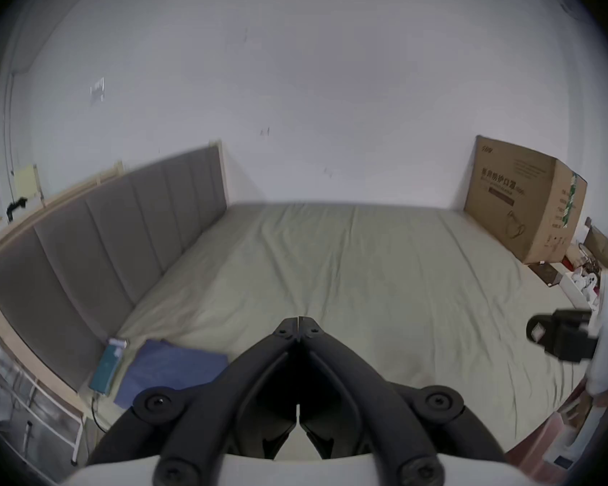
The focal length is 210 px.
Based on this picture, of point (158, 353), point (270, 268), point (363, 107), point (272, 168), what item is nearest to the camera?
point (158, 353)

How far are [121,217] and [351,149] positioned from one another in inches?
40.74

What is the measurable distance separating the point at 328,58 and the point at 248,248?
983 mm

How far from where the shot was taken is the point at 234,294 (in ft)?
1.734

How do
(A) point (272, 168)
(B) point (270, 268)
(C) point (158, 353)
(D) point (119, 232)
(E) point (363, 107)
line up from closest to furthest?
(C) point (158, 353) < (D) point (119, 232) < (B) point (270, 268) < (E) point (363, 107) < (A) point (272, 168)

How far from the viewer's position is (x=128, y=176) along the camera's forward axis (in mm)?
419

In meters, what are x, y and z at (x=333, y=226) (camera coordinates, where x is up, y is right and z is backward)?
(0.072, 0.128, -0.876)

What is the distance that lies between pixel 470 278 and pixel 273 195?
40.78 inches

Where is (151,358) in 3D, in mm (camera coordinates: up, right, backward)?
(-242, -310, -300)

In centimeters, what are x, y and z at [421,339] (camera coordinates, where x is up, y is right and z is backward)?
(-22.3, 27.0, -38.8)

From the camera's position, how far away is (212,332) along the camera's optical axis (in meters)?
0.417

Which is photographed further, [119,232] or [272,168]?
[272,168]

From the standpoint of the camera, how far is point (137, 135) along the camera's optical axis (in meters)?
0.942

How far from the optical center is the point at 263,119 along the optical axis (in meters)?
0.925

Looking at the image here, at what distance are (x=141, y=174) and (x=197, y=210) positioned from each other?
13.55 inches

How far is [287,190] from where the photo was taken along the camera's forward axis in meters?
1.130

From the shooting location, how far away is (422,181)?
1041mm

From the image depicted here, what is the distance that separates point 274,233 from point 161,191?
457 mm

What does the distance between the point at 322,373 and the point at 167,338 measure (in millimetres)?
490

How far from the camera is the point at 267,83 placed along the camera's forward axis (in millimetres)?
821

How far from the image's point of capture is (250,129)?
3.137 ft

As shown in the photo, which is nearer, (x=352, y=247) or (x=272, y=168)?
(x=352, y=247)

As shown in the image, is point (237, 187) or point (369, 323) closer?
point (369, 323)
